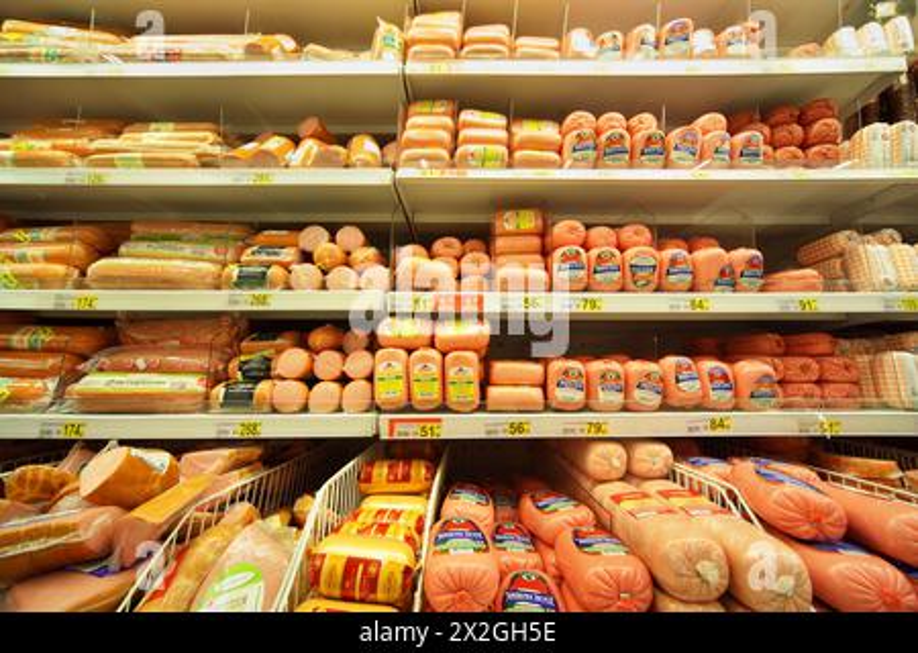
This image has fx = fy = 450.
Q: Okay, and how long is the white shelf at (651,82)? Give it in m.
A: 1.125 m end to end.
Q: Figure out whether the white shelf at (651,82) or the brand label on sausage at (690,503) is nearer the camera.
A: The brand label on sausage sits closer.
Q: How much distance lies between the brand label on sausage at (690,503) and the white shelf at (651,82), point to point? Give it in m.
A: That's roughly 0.901 m.
